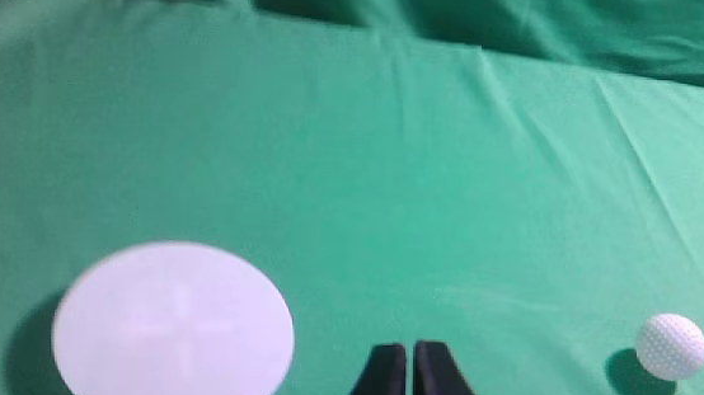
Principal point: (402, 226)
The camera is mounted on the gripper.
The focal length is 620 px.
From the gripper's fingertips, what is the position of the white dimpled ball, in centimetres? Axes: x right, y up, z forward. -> (15.6, -3.8, 24.8)
